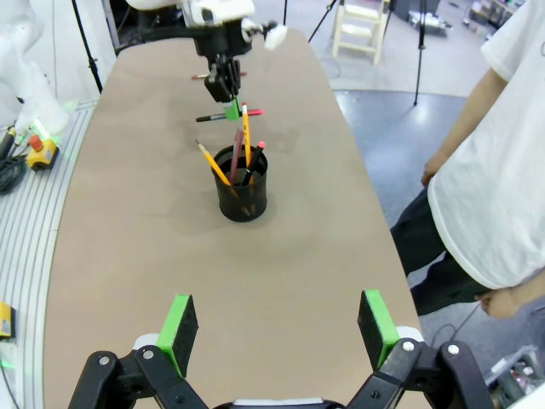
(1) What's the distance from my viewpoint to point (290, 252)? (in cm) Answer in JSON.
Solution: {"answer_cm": 48.2}
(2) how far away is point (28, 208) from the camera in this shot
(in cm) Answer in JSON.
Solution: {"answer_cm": 66.6}
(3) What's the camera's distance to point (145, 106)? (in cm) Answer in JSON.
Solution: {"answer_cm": 66.9}
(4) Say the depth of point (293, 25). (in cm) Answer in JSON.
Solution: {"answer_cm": 286.7}
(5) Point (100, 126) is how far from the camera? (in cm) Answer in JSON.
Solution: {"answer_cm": 63.4}
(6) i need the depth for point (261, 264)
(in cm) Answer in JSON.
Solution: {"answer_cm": 47.1}
